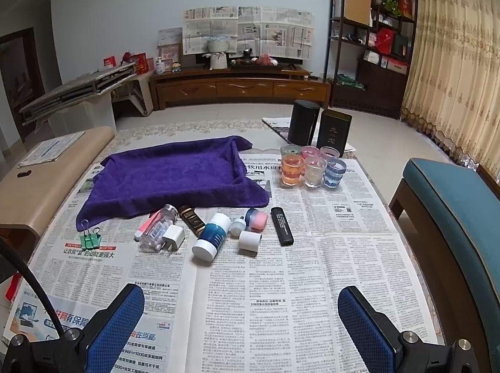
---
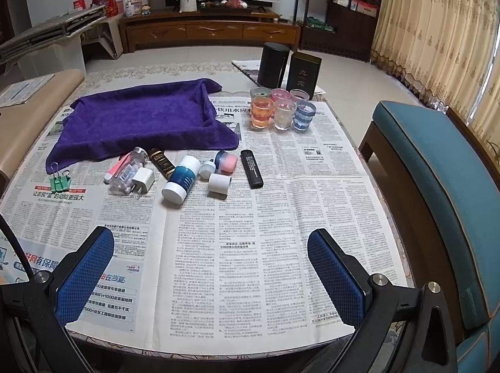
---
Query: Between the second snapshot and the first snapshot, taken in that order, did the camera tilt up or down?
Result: up
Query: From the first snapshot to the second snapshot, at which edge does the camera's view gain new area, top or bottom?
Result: bottom
